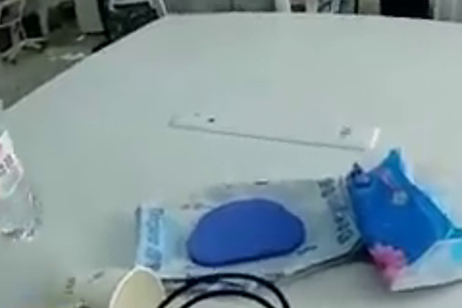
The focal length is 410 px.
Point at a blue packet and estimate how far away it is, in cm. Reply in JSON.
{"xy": [416, 243], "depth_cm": 31.7}
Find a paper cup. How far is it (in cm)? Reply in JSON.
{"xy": [120, 297], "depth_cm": 27.3}
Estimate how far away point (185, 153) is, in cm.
54.3
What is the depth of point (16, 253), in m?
0.383
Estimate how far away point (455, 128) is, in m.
0.550
